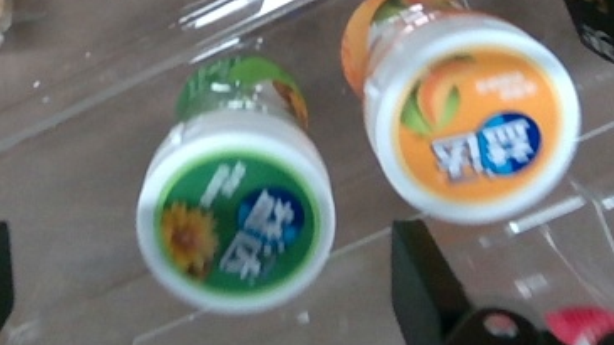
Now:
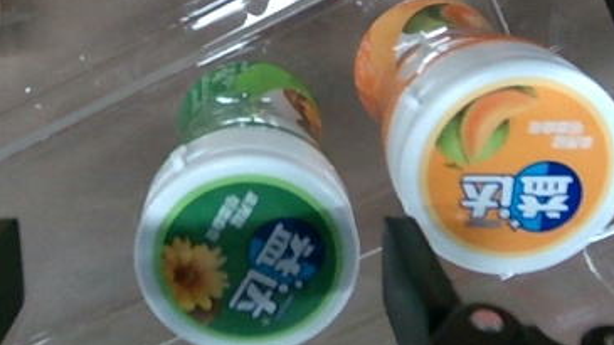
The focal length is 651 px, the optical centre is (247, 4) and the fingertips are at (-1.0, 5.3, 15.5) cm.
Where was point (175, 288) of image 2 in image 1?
[172, 249]
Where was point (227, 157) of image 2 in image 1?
[219, 133]
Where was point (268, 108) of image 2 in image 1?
[258, 96]
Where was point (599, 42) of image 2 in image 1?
[564, 43]
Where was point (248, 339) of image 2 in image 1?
[236, 295]
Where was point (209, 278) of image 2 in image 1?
[202, 240]
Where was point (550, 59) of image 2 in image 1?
[504, 28]
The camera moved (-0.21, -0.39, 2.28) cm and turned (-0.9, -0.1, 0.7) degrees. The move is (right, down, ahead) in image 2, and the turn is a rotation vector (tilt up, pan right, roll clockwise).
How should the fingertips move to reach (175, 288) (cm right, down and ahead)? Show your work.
Same point in image 1: (172, 249)
Lens distortion: small
Without the rotation = (172, 249) rotated by (0.9, 0.1, -0.7) degrees = (176, 238)
Shift in y = 238 - 288 = -50 px
Pixels from centre = 238 - 4 = 234 px
Depth = (focal length * move down - pixels from centre * move ahead) / shift = (651 * (-0.39) - 234 * 2.28) / (-50) = (-253.89 - 533.52) / (-50) = -787.41 / (-50) = 15.7 cm
Right of the camera = (x - centre x) * depth / focal length = (175 - 247) * 15.7 / 651 = -1.7 cm
Down from the camera = (y - centre y) * depth / focal length = (288 - 4) * 15.7 / 651 = 6.8 cm
From the fingertips = (right, down, depth) - fingertips = (-1.7, 6.8, 15.7) - (-1.0, 5.3, 15.5) = (-0.7, 1.5, 0.2) cm
Between the fingers? maybe
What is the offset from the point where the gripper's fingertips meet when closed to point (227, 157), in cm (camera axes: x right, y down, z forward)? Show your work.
Same point in image 1: (219, 133)
Lens distortion: small
Without the rotation = (219, 133) rotated by (0.9, 0.1, -0.7) degrees = (222, 123)
Shift in y = 123 - 157 = -34 px
Pixels from centre = 123 - 4 = 119 px
Depth = (focal length * move down - pixels from centre * move ahead) / shift = (651 * (-0.39) - 119 * 2.28) / (-34) = (-253.89 - 271.32) / (-34) = -525.21 / (-34) = 15.4 cm
Right of the camera = (x - centre x) * depth / focal length = (227 - 247) * 15.4 / 651 = -0.5 cm
Down from the camera = (y - centre y) * depth / focal length = (157 - 4) * 15.4 / 651 = 3.6 cm
From the fingertips = (right, down, depth) - fingertips = (-0.5, 3.6, 15.4) - (-1.0, 5.3, 15.5) = (0.5, -1.7, -0.1) cm
Between the fingers? maybe
